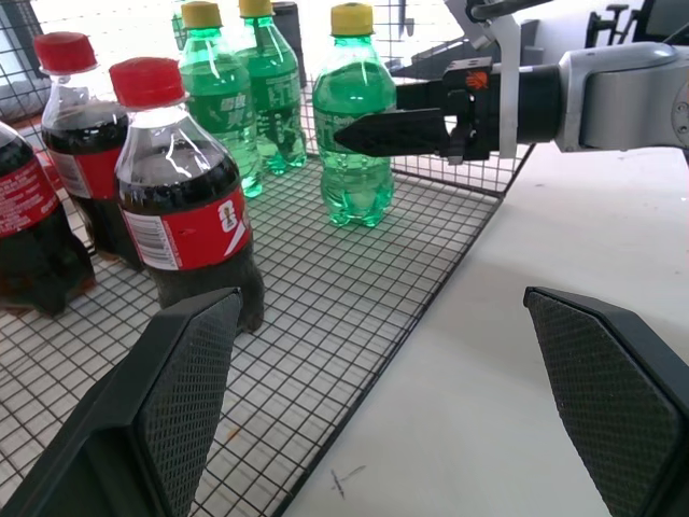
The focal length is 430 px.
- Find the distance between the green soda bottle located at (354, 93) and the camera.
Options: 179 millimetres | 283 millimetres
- 283 millimetres
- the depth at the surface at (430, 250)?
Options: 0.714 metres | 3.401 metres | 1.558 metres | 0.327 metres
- 0.327 metres
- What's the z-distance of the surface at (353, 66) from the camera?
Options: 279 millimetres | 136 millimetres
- 279 millimetres
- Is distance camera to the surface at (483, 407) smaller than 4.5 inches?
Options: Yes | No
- No
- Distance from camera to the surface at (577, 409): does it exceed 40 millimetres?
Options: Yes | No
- Yes
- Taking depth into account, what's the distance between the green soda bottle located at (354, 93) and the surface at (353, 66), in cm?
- 1.7 centimetres
